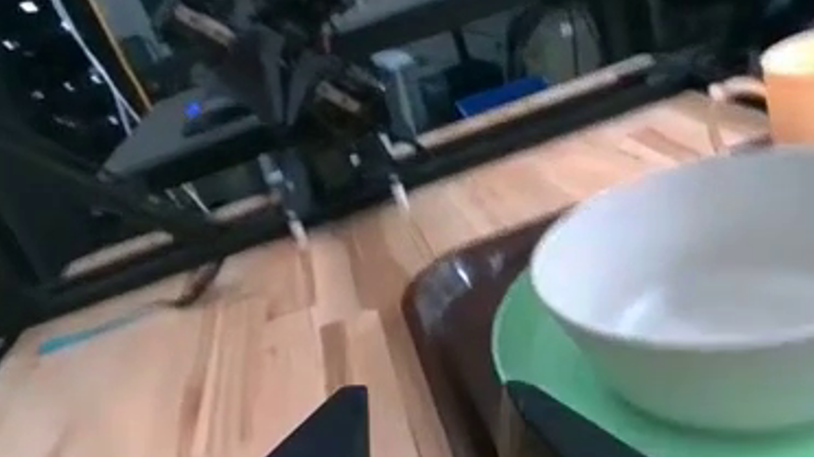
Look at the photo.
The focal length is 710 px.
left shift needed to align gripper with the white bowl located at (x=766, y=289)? no
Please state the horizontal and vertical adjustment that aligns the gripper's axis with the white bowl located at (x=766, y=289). 19.4 cm right, 6.9 cm down
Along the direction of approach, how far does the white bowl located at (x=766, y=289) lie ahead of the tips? 23.7 cm
